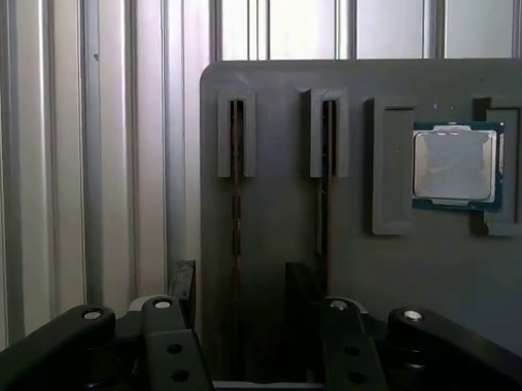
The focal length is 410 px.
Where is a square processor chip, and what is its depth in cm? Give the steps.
Location: (457, 156)
Edge pixels: (455, 209), (458, 122)
Span in pixels = sqrt((458 - 455)^2 + (209 - 122)^2) = 87 px
Actual span ≈ 3.6 cm
Depth = focal length * actual span / span in pixels = 410 * 3.6 / 87 = 17.0 cm
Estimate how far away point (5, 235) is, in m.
0.194
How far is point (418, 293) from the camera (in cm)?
17.9
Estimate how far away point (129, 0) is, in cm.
18.7
